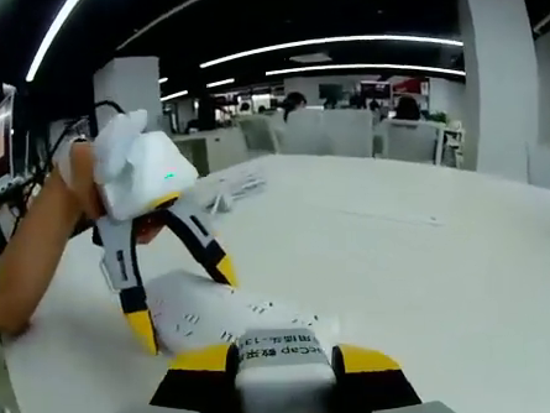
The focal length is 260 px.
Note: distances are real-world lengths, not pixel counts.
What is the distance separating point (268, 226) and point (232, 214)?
4.04 inches

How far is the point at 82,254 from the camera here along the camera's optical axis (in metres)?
0.415

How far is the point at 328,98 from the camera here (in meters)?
4.793

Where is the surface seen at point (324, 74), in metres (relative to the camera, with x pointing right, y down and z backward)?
(0.969, -2.710, -4.788)

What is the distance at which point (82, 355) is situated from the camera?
18.7 centimetres

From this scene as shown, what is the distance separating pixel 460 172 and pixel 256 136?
1.665 meters

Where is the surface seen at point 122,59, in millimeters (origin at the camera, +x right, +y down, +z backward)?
(-2590, -2586, -3407)

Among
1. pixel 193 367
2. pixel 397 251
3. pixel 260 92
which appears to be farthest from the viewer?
pixel 260 92

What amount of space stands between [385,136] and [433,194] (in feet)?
4.606

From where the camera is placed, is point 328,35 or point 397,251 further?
point 328,35

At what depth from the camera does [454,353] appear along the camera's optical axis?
16.3 centimetres

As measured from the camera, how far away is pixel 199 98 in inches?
186.98

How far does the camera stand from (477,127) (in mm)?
1983

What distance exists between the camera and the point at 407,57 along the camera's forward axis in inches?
156.84

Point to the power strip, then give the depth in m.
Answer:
(249,310), 0.220 m

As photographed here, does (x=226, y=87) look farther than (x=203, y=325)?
Yes

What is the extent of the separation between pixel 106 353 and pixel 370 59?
5471mm

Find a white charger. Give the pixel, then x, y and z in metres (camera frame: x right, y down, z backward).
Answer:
[283,375], at (0.002, 0.053, -0.070)

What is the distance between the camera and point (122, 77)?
3.490 metres
